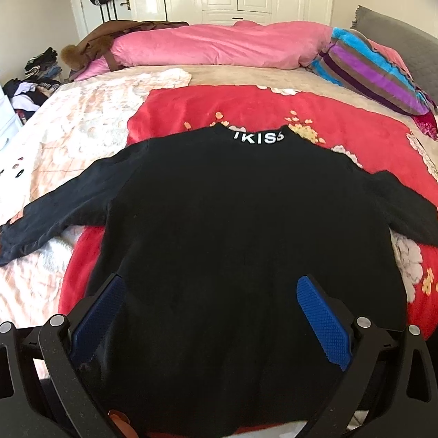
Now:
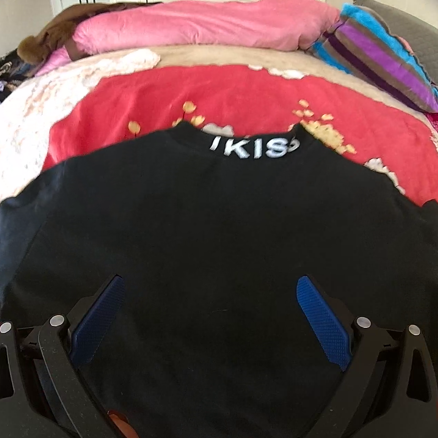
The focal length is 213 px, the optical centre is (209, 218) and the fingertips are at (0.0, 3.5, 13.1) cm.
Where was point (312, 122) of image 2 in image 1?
[297, 124]
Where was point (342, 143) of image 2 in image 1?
[315, 137]
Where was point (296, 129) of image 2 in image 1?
[283, 127]
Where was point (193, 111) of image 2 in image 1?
[221, 117]
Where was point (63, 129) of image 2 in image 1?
[139, 121]
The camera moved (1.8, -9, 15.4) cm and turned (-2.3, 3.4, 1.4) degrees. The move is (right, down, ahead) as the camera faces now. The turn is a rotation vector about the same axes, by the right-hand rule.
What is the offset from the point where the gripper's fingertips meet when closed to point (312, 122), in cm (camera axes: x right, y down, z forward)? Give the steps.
Match in image 1: (297, 124)
Lens distortion: noticeable, but triangulation still works here
Without the rotation = (297, 124) rotated by (2.3, -3.4, -1.4) degrees = (282, 114)
Disparity in x = 282 − 312 = -30 px
Pixels from centre = 282 − 209 = 73 px
Depth = (focal length × move right − pixels from centre × move ahead) ÷ disparity = (213 × 1.8 − 73 × 15.4) ÷ (-30) = (383.4 − 1124.2) ÷ (-30) = -740.8 ÷ (-30) = 24.7 cm
Right of the camera ≈ 14.3 cm
Down from the camera ≈ -13.4 cm
Offset = (right, down, depth) − fingertips = (14.3, -13.4, 24.7) − (0.0, 3.5, 13.1) = (14.3, -16.9, 11.6) cm
Between the fingers? no
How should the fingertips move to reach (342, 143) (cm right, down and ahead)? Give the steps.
Match in image 1: (315, 137)
Lens distortion: noticeable, but triangulation still works here
Without the rotation = (315, 137) rotated by (2.3, -3.4, -1.4) degrees = (299, 127)
Disparity in x = 299 − 342 = -43 px
Pixels from centre = 299 − 209 = 90 px
Depth = (focal length × move right − pixels from centre × move ahead) ÷ disparity = (213 × 1.8 − 90 × 15.4) ÷ (-43) = (383.4 − 1386) ÷ (-43) = -1002.6 ÷ (-43) = 23.3 cm
Right of the camera ≈ 17.8 cm
Down from the camera ≈ -10.1 cm
Offset = (right, down, depth) − fingertips = (17.8, -10.1, 23.3) − (0.0, 3.5, 13.1) = (17.8, -13.6, 10.2) cm
Between the fingers? no
